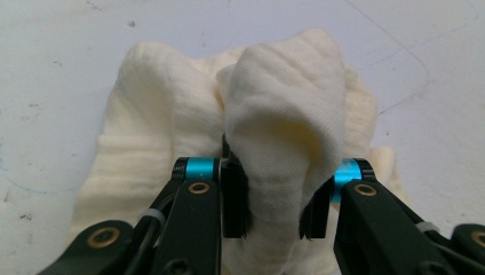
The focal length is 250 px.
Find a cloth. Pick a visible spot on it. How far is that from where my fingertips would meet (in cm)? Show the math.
Where the fingertips would meet: pixel (265, 151), depth ≈ 11.2 cm
Cloth: pixel (277, 94), depth ≈ 6.9 cm
Ahead = object depth - fingertip depth = 6.9 - 11.2 = -4.3 cm
Right of the fingertips ≈ -0.1 cm
Down from the fingertips ≈ -1.8 cm
Distance = √(ahead² + right² + down²) = √((-4.3)² + (-0.1)² + (-1.8)²) = 4.7 cm
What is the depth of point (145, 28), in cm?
19.0
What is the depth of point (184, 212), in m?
0.06
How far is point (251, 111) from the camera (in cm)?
7.0
